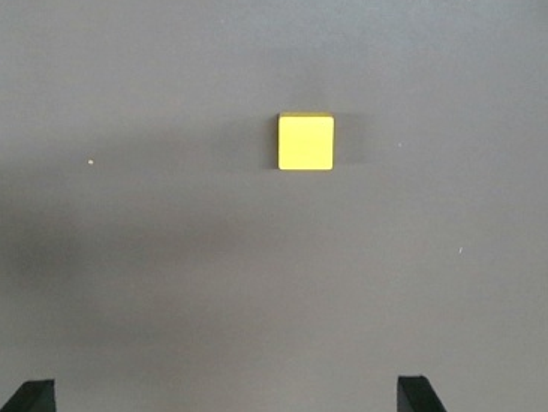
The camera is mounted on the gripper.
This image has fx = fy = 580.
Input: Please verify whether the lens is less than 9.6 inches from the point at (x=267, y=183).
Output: no
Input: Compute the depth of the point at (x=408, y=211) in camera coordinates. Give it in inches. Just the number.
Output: 23
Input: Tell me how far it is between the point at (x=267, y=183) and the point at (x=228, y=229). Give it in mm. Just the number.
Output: 64
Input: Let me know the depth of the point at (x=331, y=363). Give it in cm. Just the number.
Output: 64
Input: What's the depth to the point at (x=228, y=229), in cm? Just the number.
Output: 60
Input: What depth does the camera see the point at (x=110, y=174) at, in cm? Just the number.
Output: 59
